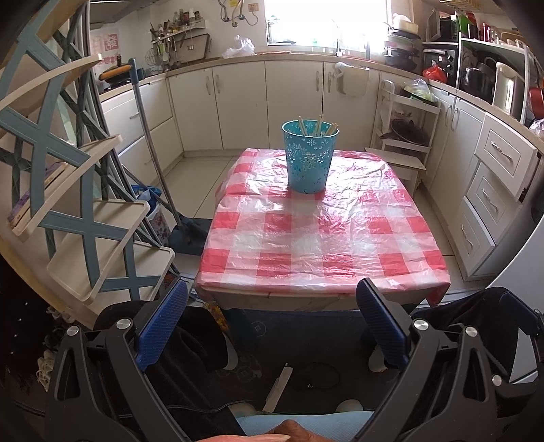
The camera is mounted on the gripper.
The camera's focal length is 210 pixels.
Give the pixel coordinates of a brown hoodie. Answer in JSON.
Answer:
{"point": null}
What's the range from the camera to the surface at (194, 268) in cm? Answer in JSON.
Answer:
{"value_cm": 88.1}
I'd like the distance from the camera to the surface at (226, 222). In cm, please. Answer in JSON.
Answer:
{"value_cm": 44.8}
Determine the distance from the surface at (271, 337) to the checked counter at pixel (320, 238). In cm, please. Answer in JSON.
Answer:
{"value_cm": 44.4}
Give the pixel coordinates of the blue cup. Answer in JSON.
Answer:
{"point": [310, 156]}
